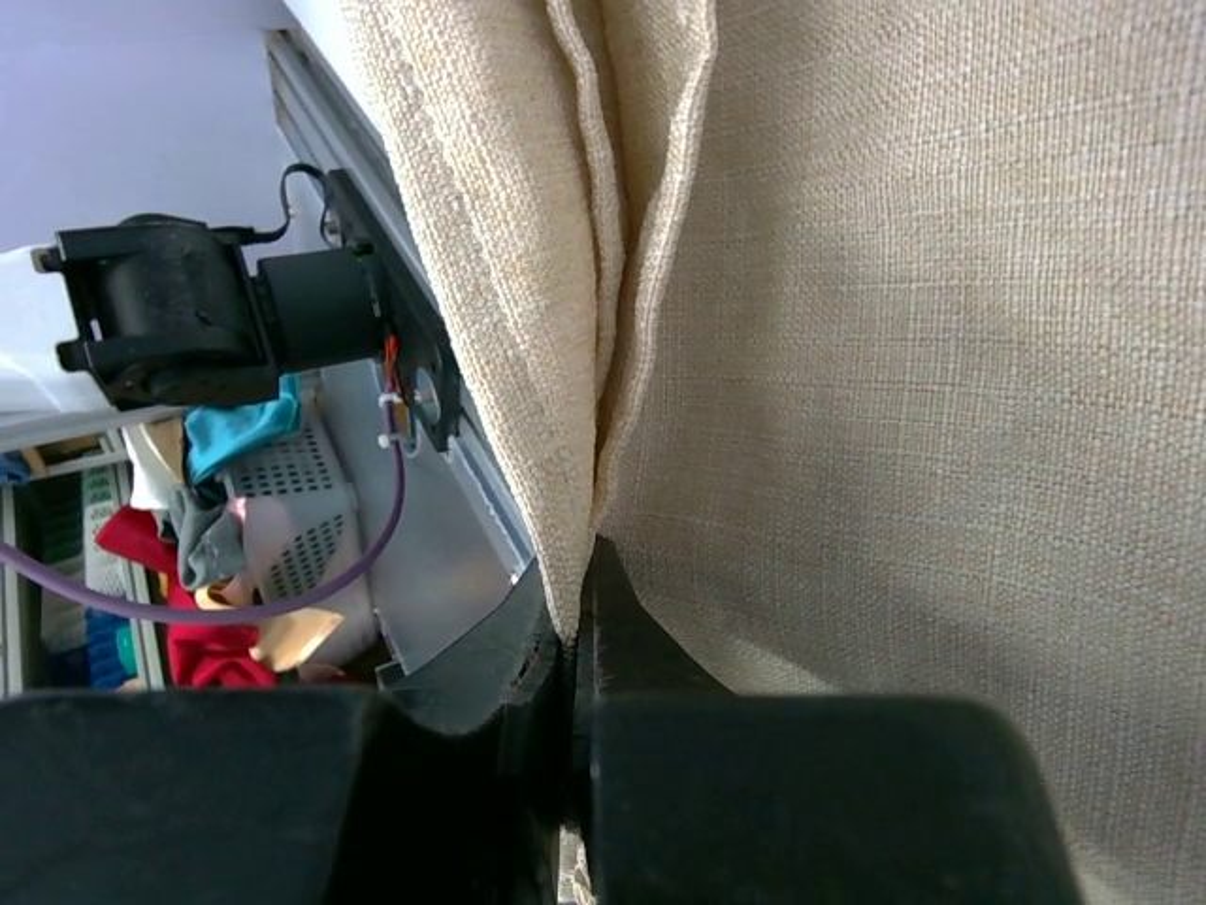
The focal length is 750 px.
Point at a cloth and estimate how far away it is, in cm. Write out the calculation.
Location: (223, 434)
Opposite edges: (188, 449), (296, 395)
Apparent span = √((296 - 188)² + (449 - 395)²) = 121 px
Real span ≈ 10.5 cm
Depth = focal length · real span / apparent span = 750 · 10.5 / 121 = 65.1 cm
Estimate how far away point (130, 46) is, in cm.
52.4
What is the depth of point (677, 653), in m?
0.088
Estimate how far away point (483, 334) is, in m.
0.099
